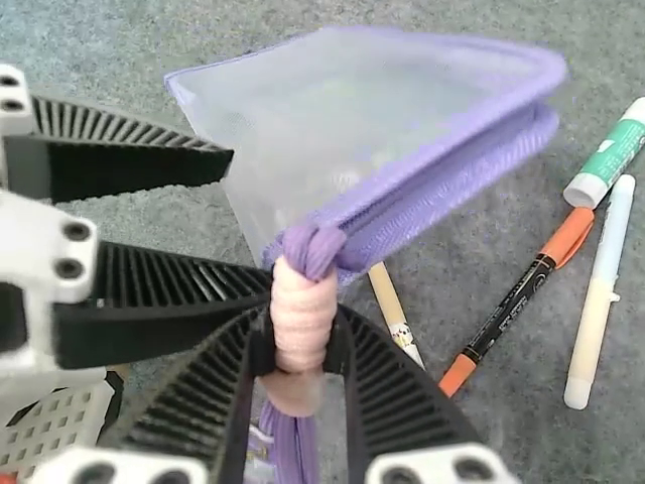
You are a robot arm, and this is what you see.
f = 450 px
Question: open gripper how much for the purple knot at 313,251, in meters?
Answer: I'd estimate 0.014 m.

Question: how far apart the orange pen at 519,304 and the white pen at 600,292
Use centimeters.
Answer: Roughly 4.5 cm in a straight line.

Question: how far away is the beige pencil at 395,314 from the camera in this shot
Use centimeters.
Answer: About 25.7 cm.

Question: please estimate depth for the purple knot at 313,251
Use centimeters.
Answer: Maybe 10.7 cm.

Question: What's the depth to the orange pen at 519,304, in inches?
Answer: 10.1 in from the camera.

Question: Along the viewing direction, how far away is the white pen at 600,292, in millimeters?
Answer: 256 mm from the camera.

